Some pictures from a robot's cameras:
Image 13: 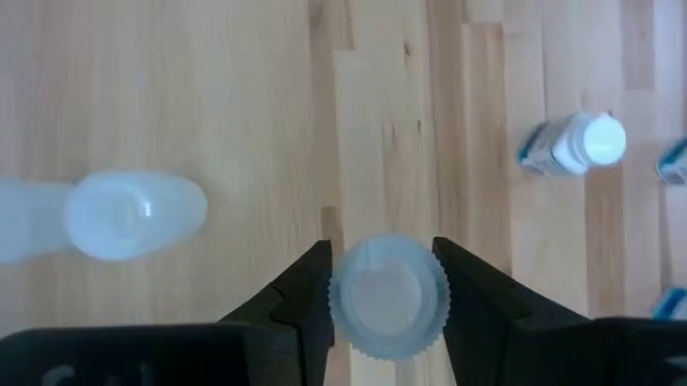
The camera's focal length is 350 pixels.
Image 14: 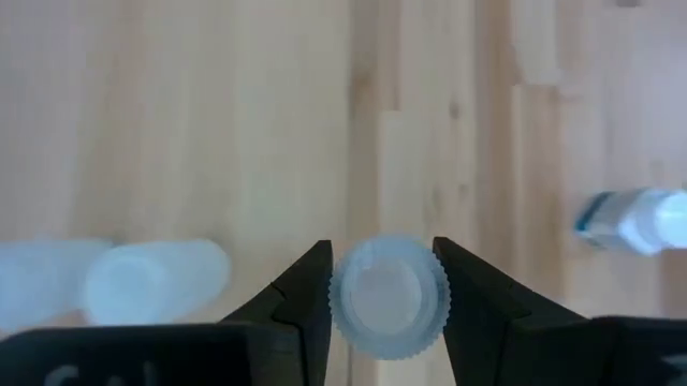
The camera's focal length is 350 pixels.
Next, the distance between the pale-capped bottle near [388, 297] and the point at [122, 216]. Roughly 32 cm.
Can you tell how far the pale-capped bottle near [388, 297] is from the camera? Roughly 8 cm.
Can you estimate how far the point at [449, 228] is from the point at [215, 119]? Roughly 24 cm.
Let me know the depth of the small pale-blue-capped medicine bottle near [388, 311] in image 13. Roughly 8 cm.
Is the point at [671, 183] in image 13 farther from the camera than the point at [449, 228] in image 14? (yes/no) Yes.
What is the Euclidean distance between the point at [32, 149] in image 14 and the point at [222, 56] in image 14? Roughly 20 cm.
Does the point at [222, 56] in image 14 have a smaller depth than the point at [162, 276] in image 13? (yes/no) No.
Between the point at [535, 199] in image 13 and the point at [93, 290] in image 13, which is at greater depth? The point at [535, 199] in image 13.
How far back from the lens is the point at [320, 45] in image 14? Roughly 34 cm.
